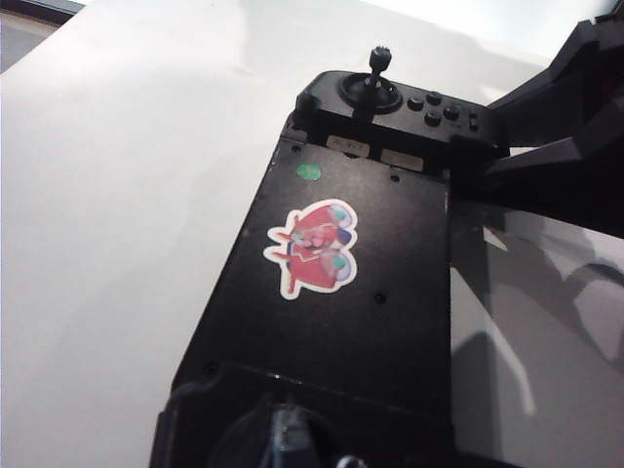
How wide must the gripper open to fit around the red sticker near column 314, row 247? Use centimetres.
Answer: Approx. 3.4 centimetres
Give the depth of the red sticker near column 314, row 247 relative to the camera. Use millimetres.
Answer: Approx. 160 millimetres
